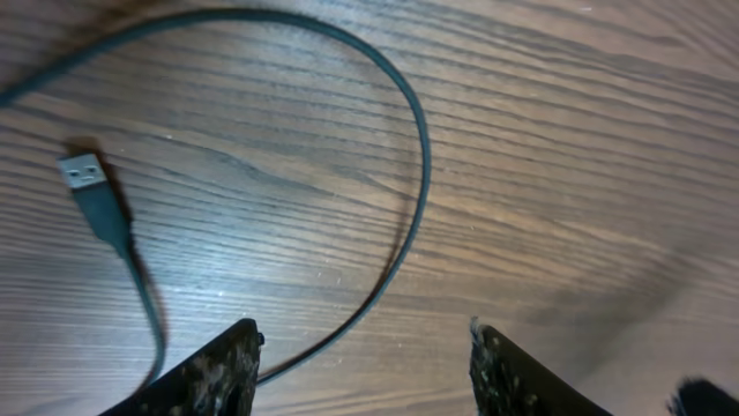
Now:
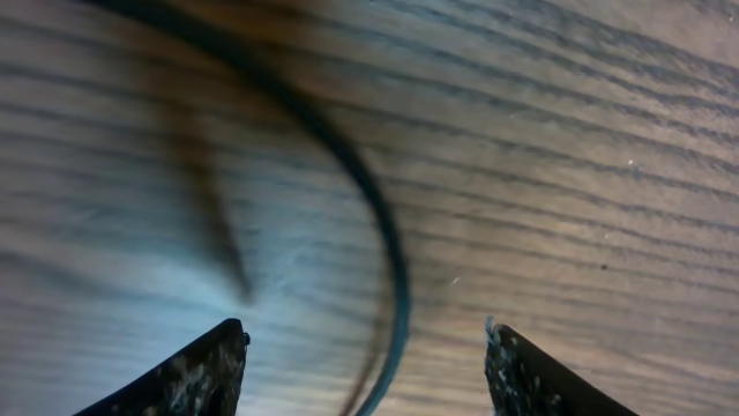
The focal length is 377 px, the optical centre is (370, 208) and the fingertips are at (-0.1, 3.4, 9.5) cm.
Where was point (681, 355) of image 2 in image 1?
[585, 222]
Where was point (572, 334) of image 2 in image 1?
[516, 206]
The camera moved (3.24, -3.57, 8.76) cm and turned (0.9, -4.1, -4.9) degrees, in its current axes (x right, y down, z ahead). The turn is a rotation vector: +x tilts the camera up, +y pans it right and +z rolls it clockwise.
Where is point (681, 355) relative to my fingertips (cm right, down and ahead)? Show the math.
In image 1: (585, 222)
Lens distortion: small
With the camera's turn undone = (585, 222) rotated by (-0.9, 4.1, 4.9) degrees = (620, 249)
Disparity in y = 249 - 355 = -106 px
Pixels from centre = 249 - 208 = 41 px
Depth = (focal length * move down - pixels from centre * move ahead) / disparity = (377 * (-3.57) - 41 * 8.76) / (-106) = (-1345.89 - 359.16) / (-106) = -1705.05 / (-106) = 16.1 cm
Right of the camera ~ 13.5 cm
Down from the camera ~ 6.3 cm
Offset = (right, down, depth) - fingertips = (13.5, 6.3, 16.1) - (-0.1, 3.4, 9.5) = (13.6, 2.9, 6.6) cm
If I closed now, would that point be between the fingertips? no
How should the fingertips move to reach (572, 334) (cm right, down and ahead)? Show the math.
In image 1: (516, 206)
Lens distortion: small
With the camera's turn undone = (516, 206) rotated by (-0.9, 4.1, 4.9) degrees = (547, 226)
Disparity in y = 226 - 334 = -108 px
Pixels from centre = 226 - 208 = 18 px
Depth = (focal length * move down - pixels from centre * move ahead) / disparity = (377 * (-3.57) - 18 * 8.76) / (-108) = (-1345.89 - 157.68) / (-108) = -1503.57 / (-108) = 13.9 cm
Right of the camera = (x - centre x) * depth / focal length = (572 - 370) * 13.9 / 377 = 7.4 cm
Down from the camera = (y - centre y) * depth / focal length = (334 - 208) * 13.9 / 377 = 4.6 cm
Offset = (right, down, depth) - fingertips = (7.4, 4.6, 13.9) - (-0.1, 3.4, 9.5) = (7.5, 1.2, 4.4) cm
If I closed now, would that point be between the fingertips? no
